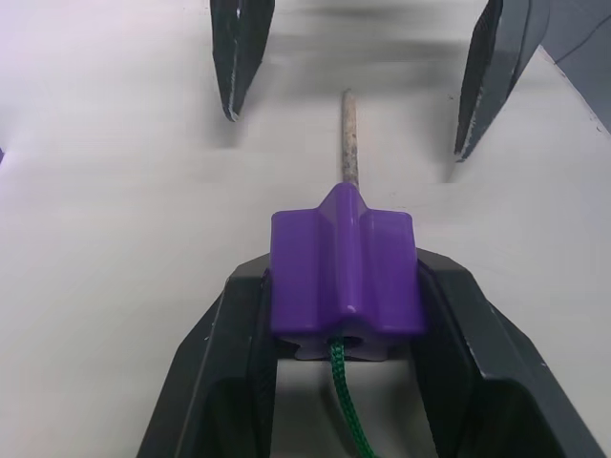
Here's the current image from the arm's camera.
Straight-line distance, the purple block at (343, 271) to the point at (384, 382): 3 centimeters.
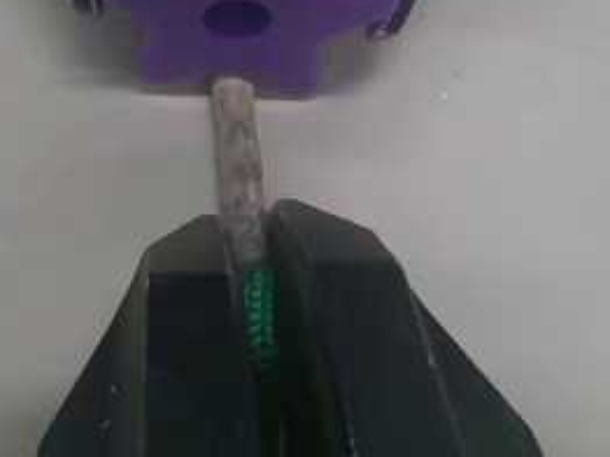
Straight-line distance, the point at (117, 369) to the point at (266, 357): 2 centimeters.
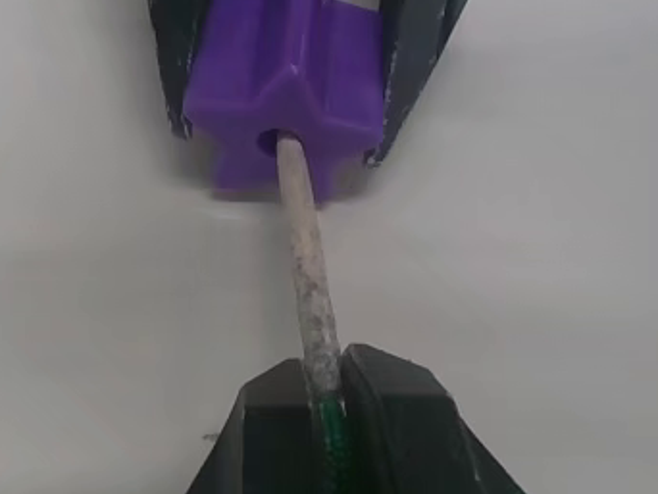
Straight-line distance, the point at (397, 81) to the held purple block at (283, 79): 2 centimeters.
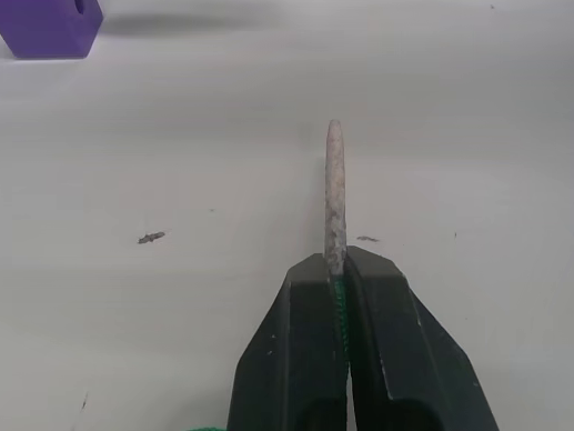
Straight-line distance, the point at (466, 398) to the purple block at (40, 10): 18 centimeters.
